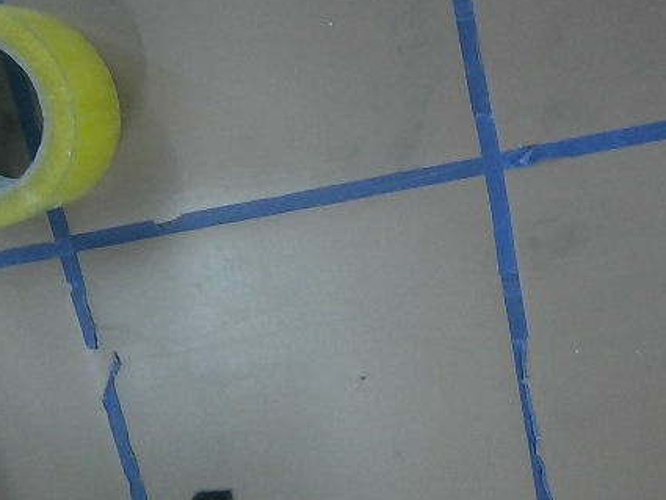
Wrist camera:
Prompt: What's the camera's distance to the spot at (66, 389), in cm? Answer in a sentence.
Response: From the viewpoint of this photo, the spot at (66, 389) is 45.3 cm away.

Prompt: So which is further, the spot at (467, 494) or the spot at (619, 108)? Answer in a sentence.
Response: As for the spot at (467, 494) and the spot at (619, 108), the farther away is the spot at (467, 494).

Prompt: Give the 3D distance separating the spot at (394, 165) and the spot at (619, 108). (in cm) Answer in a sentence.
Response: The spot at (394, 165) and the spot at (619, 108) sit about 12.2 cm from each other.

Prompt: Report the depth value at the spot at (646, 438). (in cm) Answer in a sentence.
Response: Measured from the camera, the spot at (646, 438) is 40.9 cm away.

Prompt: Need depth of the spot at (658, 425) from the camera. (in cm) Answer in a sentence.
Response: In camera coordinates, the spot at (658, 425) has a depth of 40.6 cm.

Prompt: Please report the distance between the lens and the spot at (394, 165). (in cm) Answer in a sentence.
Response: The depth at the spot at (394, 165) is 39.3 cm.

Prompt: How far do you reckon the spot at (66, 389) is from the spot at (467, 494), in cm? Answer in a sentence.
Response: The real-world distance between the spot at (66, 389) and the spot at (467, 494) is approximately 24.8 cm.

